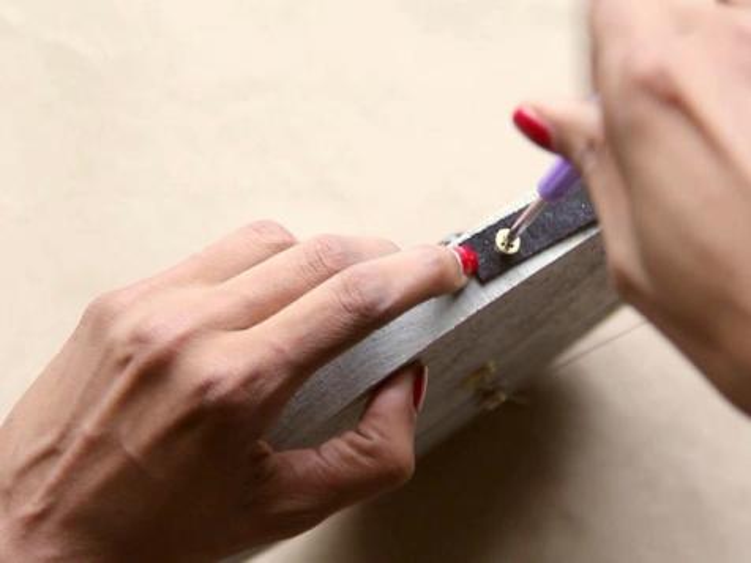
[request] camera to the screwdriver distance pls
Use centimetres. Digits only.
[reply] 52.5
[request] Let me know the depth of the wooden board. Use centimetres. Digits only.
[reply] 57.2
